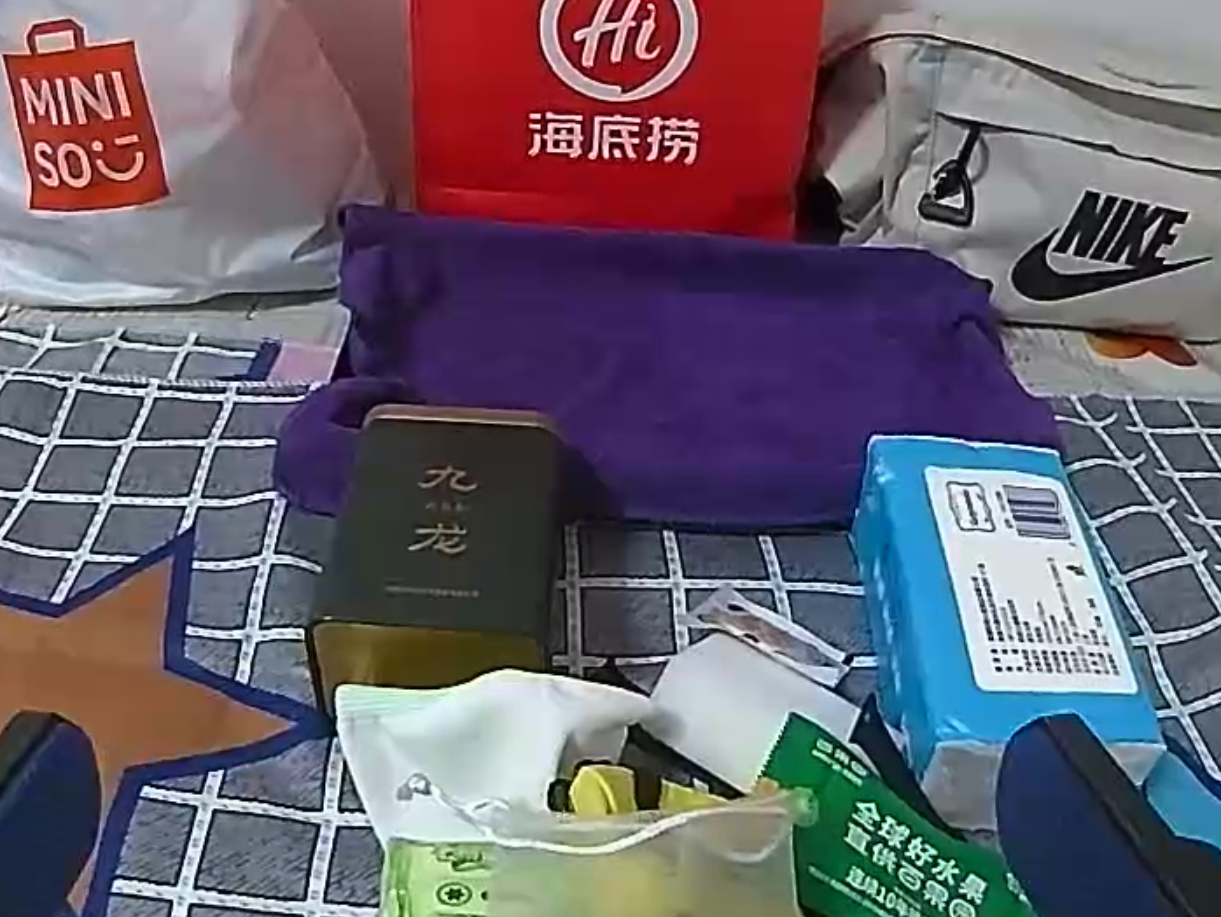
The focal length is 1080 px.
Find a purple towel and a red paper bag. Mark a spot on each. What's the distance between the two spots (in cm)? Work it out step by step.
Purple towel: pixel (658, 366), depth ≈ 56.3 cm
Red paper bag: pixel (614, 16), depth ≈ 55.2 cm
Difference across the image ≈ 19.1 cm
Depth difference = 56.3 - 55.2 = 1.1 cm
Total distance = sqrt(difference across the image^2 + depth difference^2) = sqrt(19.1^2 + 1.1^2) = 19.1 cm
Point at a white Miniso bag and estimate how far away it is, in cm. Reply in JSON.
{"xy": [98, 42], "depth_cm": 46.7}
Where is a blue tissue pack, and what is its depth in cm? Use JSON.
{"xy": [1008, 594], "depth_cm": 36.1}
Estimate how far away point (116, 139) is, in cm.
49.9
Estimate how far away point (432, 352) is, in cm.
56.4
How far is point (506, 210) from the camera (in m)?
0.624
